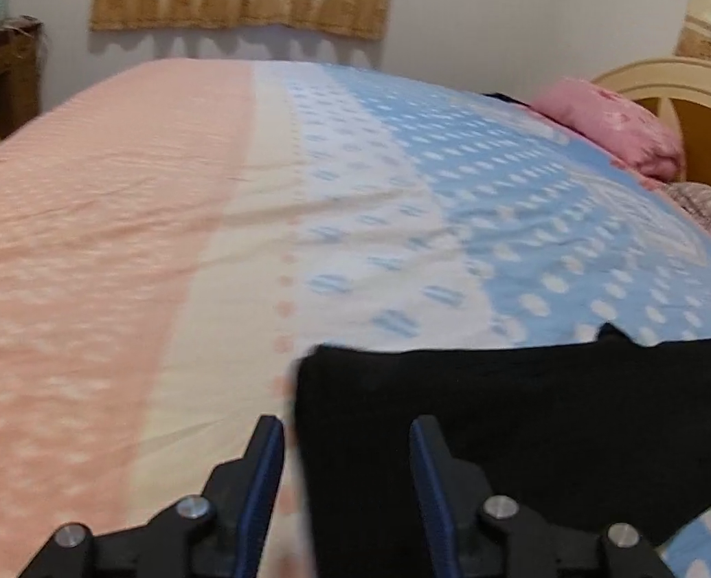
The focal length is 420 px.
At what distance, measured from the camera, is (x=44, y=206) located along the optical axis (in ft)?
0.984

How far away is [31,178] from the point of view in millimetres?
342

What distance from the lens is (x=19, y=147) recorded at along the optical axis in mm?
420

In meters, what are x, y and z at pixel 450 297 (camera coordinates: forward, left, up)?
(0.317, -0.073, -0.006)

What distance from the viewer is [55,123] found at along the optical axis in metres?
0.519

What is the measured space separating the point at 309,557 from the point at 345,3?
7.630ft

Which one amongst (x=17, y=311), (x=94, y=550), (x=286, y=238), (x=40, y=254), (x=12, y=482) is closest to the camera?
(x=94, y=550)

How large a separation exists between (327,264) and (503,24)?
2470 mm

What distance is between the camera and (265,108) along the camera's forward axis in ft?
2.257

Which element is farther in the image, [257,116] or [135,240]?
[257,116]

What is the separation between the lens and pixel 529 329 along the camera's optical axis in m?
0.306

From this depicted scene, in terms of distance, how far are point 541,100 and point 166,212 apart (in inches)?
60.61

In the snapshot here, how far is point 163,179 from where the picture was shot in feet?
1.264

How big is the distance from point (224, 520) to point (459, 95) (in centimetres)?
151.3

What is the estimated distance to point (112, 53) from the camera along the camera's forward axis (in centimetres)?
173.7

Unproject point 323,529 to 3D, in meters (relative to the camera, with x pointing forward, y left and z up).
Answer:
(0.140, 0.012, -0.091)

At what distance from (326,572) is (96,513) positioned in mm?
94

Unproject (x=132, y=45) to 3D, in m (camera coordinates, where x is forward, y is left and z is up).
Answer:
(1.746, 1.173, 1.340)

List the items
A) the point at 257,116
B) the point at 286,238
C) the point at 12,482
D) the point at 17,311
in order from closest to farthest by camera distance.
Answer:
the point at 12,482 → the point at 17,311 → the point at 286,238 → the point at 257,116

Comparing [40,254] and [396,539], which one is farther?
[40,254]

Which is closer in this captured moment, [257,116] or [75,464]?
[75,464]

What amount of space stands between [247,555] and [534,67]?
271.4 centimetres

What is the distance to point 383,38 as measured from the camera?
2.025m
